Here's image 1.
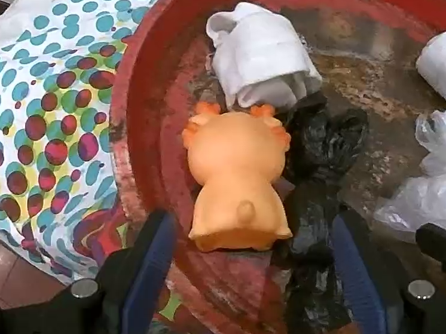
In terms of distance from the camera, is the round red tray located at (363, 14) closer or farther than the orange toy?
farther

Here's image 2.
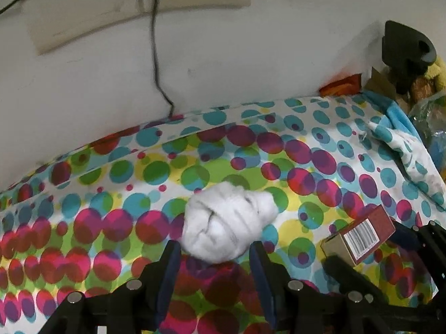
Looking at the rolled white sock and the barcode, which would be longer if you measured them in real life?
the rolled white sock

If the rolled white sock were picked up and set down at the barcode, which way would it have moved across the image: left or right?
right

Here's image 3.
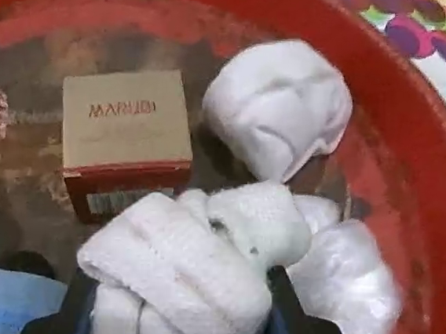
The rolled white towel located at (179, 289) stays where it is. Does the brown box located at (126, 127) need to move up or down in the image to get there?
down

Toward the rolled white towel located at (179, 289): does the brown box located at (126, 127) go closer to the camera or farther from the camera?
closer

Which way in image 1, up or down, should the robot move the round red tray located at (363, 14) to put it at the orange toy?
down

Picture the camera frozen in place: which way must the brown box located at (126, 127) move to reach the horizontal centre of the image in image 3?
right

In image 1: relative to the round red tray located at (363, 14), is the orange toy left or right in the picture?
left

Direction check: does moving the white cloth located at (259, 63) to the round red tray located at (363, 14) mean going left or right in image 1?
right

